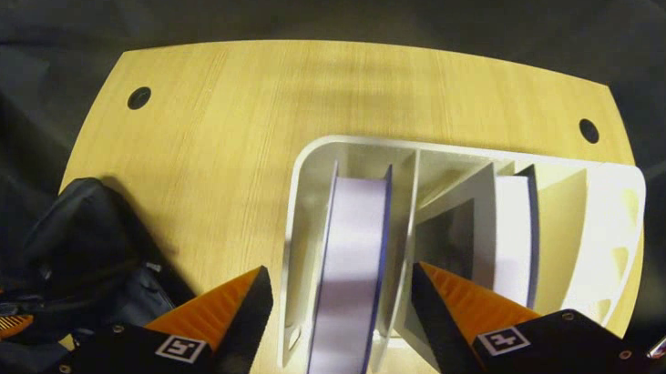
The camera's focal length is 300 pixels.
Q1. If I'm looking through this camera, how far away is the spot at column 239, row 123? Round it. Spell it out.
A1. forty-two centimetres

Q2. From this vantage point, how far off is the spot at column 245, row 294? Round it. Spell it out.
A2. twelve centimetres

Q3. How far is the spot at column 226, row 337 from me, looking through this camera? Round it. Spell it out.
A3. nine centimetres

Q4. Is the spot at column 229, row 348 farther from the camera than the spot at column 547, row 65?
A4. no

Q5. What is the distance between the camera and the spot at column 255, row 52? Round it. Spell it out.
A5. forty-five centimetres

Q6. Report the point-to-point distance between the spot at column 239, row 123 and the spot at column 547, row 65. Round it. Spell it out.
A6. fifty-six centimetres

